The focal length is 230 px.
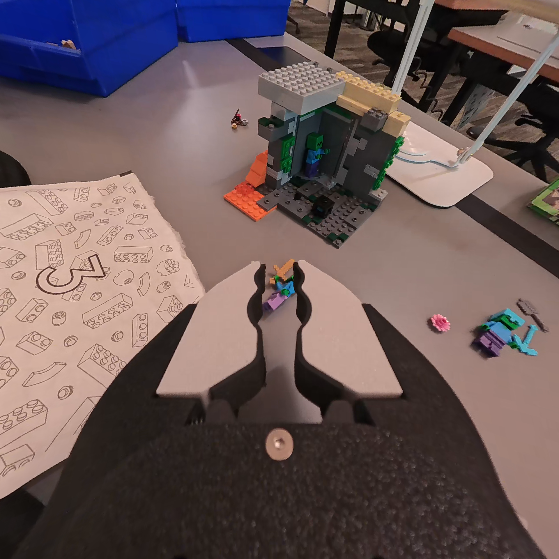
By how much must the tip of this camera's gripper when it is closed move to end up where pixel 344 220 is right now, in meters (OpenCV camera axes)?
(0.068, -0.053, 0.101)

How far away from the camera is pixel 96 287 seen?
0.557ft

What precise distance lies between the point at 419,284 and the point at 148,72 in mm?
527

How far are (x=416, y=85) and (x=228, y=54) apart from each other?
109.06 inches

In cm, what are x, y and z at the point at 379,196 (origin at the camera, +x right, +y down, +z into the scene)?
(11.0, -9.1, 25.8)

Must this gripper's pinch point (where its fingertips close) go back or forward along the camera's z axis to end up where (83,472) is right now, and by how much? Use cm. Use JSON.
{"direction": "back", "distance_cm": 9.5}

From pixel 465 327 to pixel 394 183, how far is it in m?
0.194

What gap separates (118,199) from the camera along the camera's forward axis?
8.98 inches

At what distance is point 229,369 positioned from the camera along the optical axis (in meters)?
0.069

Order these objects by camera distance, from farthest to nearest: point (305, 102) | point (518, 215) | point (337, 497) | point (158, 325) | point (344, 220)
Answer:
1. point (518, 215)
2. point (344, 220)
3. point (305, 102)
4. point (158, 325)
5. point (337, 497)

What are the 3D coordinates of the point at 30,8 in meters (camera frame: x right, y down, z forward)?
(-0.400, -0.435, 0.377)

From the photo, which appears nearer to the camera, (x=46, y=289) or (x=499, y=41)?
(x=46, y=289)

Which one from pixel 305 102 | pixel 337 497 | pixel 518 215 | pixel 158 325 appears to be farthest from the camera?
pixel 518 215

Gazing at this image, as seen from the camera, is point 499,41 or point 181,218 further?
point 499,41

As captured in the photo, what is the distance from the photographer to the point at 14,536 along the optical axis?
0.332 feet

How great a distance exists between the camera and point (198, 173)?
26.9 cm

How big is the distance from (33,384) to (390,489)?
7.18 inches

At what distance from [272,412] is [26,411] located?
0.435ft

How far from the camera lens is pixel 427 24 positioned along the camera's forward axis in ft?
3.999

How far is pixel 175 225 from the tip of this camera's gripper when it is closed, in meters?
0.134

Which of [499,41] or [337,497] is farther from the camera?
[499,41]

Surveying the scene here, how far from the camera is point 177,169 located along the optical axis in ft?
0.881

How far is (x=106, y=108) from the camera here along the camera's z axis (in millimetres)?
319

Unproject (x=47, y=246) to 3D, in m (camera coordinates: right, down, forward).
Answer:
(-0.180, -0.025, 0.182)

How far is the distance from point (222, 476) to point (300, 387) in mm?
36

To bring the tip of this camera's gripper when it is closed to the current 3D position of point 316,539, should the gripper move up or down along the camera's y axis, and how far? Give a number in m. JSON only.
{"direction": "down", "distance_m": 0.051}

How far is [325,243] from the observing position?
0.234 metres
